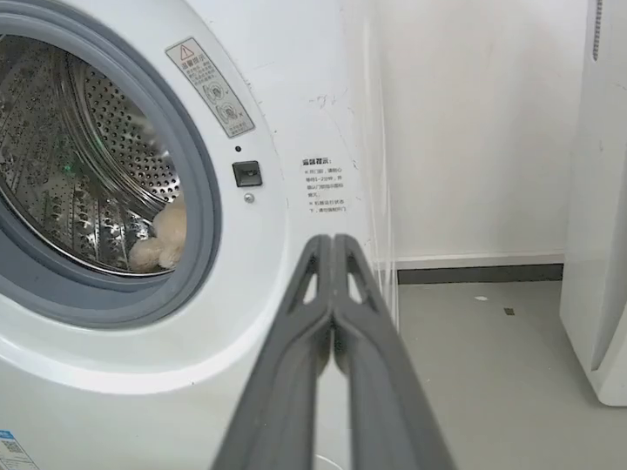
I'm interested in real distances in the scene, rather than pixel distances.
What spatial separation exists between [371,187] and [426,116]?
49.2 centimetres

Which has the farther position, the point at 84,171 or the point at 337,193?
the point at 84,171

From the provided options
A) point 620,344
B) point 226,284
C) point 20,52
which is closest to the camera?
point 226,284

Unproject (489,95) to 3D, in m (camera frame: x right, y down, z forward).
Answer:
(0.324, -0.257, 0.767)

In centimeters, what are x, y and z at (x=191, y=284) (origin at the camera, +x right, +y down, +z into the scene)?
(-12.3, 4.9, 43.6)

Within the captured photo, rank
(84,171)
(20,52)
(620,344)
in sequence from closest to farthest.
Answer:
(20,52)
(620,344)
(84,171)

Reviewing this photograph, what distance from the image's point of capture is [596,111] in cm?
54.3

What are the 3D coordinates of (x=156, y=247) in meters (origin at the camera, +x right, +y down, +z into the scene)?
(-0.226, 0.018, 0.622)

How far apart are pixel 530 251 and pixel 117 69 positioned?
85.0 centimetres

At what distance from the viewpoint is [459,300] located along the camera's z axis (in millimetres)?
923

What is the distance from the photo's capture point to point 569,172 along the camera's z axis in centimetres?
79.9

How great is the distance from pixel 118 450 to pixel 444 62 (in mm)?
801

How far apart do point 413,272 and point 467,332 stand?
19.7 cm

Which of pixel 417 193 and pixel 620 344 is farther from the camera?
pixel 417 193

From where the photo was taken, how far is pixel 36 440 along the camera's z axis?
1.997 feet

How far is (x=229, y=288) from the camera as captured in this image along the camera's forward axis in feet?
1.42

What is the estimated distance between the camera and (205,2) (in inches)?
11.36

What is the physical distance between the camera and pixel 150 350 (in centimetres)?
49.8

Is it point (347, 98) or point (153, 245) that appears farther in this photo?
point (153, 245)

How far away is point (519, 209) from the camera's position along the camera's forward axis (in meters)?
0.86

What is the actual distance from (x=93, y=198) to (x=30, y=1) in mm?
370

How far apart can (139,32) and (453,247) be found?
77.5 centimetres

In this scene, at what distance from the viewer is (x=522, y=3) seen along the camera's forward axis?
69.0cm
